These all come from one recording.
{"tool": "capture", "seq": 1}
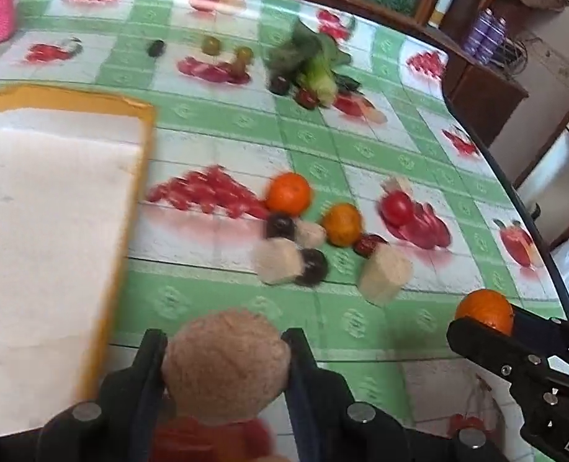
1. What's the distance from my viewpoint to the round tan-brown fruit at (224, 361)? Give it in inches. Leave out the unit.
3.7
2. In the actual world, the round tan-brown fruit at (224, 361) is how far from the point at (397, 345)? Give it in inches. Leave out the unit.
7.4
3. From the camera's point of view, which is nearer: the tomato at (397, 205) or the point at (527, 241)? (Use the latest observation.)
tomato at (397, 205)
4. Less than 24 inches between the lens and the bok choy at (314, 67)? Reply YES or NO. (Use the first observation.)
YES
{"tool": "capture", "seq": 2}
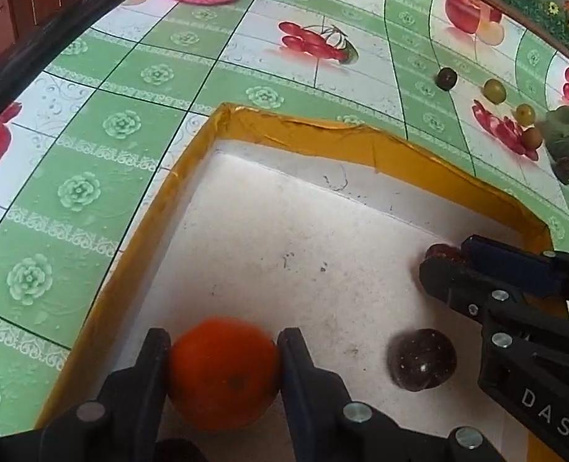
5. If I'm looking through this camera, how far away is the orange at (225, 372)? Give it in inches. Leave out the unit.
3.7
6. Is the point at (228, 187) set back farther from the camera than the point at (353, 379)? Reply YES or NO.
YES
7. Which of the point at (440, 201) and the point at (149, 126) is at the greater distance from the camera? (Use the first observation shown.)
point at (440, 201)
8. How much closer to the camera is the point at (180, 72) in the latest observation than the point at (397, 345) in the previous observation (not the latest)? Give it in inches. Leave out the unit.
1.3
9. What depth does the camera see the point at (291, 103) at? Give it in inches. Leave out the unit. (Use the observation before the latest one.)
16.3
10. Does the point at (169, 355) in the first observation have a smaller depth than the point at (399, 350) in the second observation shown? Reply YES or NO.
YES
